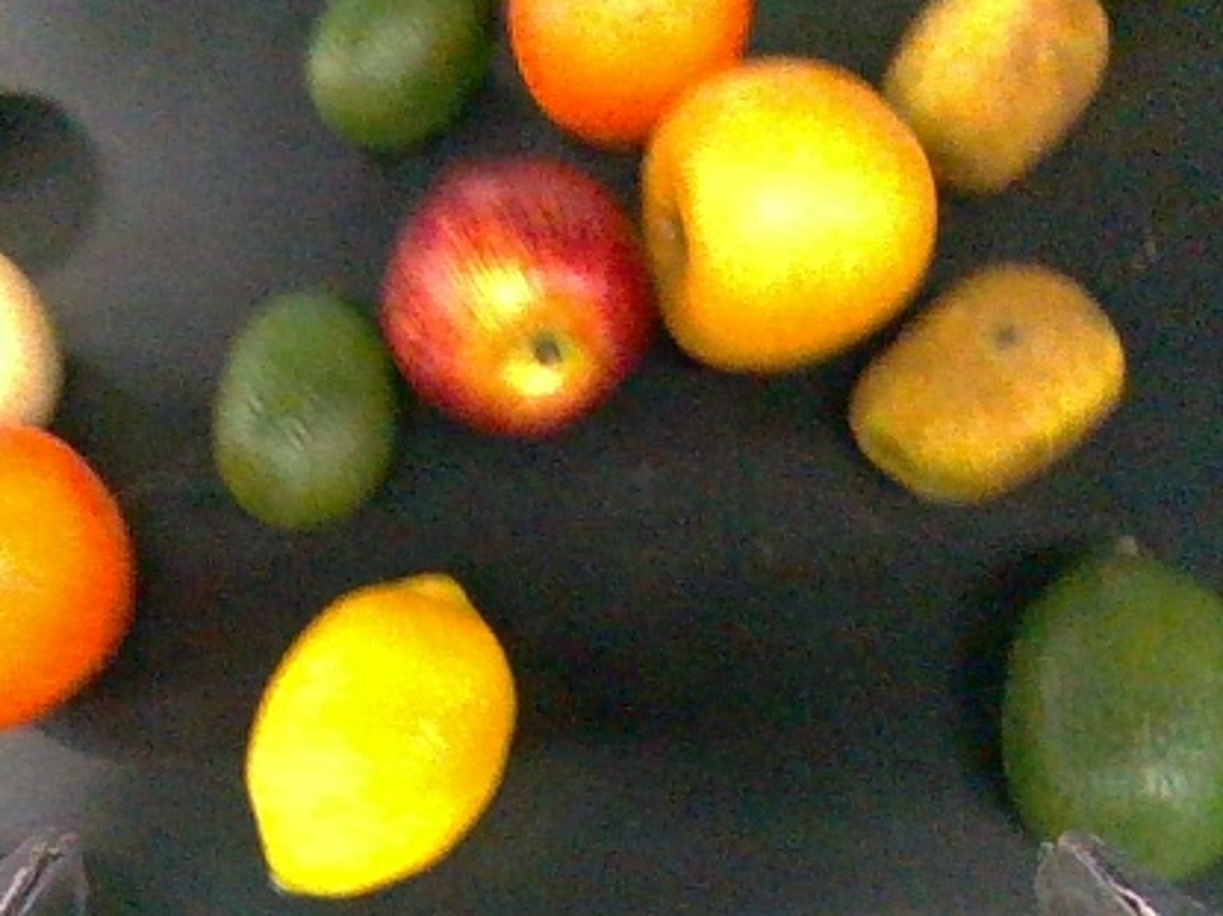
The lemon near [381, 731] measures 7.4 centimeters across.
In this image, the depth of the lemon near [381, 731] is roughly 29.9 centimeters.
